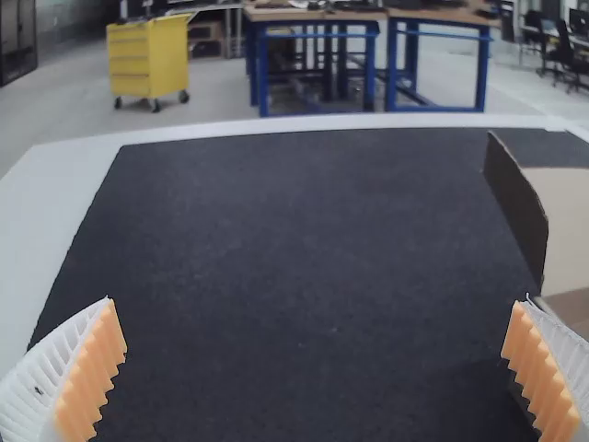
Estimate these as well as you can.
How far is the box at (515, 203) away from the surface at (34, 326) (centimetres)? -> 44.2 cm
distance the surface at (195, 146) and the surface at (543, 155)
[centimetres] -> 67.0 cm
which one closer to camera, the surface at (428, 132) or the box at (515, 203)? -> The box at (515, 203)
Need depth of the surface at (460, 145) from the camera. [centimetres] -> 92.7 cm
